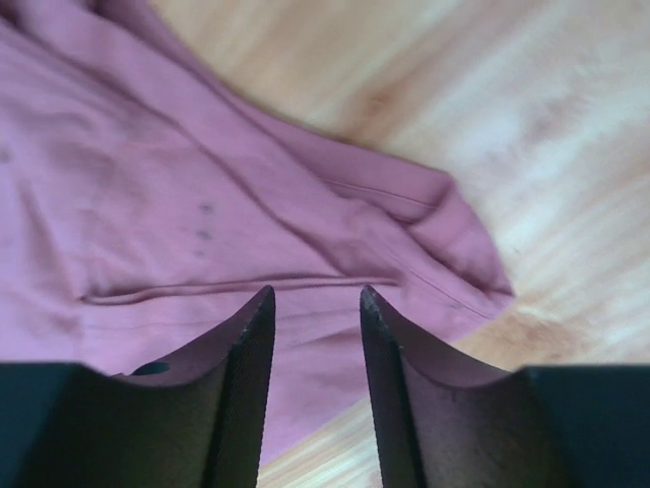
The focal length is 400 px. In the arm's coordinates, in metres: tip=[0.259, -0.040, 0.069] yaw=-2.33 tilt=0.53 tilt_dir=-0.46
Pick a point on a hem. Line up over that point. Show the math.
Hem: pixel (308, 284)
Where the gripper would land: (336, 245)
Offset right in the picture ≈ -0.015 m
Offset up in the picture ≈ -0.023 m
Picture right, in the arm's axes = (cos(yaw), sin(yaw)) = (cos(-2.33), sin(-2.33)) = (-0.688, -0.725)
Picture up, in the arm's axes = (-sin(yaw), cos(yaw)) = (0.725, -0.688)
Move = offset right × picture right + offset up × picture up = -0.015 × (-0.688, -0.725) + (-0.023) × (0.725, -0.688) = (-0.006, 0.027) m
Target = tip + move = (0.259, -0.040) + (-0.006, 0.027) = (0.253, -0.013) m
Length of the move = √((-0.006)² + 0.027²) = 0.028 m
Already lined up (within 0.02 m)? 0.028 ≥ 0.02, so no
